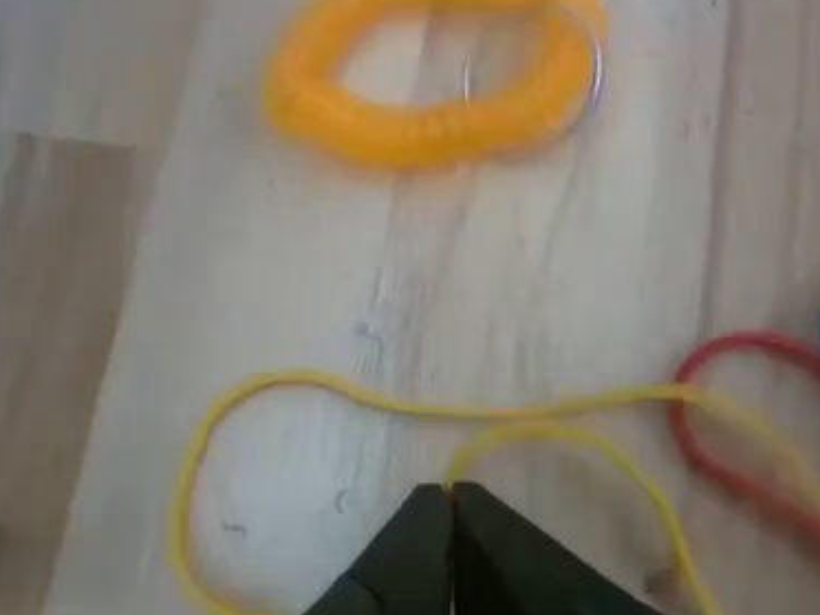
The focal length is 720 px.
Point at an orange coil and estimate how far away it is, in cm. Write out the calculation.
Pixel: (395, 137)
Endpoints: (267, 77), (600, 77)
Size in pixels = 600 - 267 = 333 px
True size ≈ 6.0 cm
Distance from the camera = focal length * true size / size in pixels = 720 * 6.0 / 333 = 13.0 cm
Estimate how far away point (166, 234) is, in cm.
12.9
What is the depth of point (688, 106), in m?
0.124
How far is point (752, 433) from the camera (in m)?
0.112
